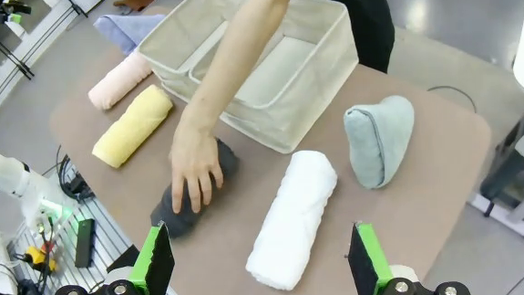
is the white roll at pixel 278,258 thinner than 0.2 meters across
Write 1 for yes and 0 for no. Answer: 1
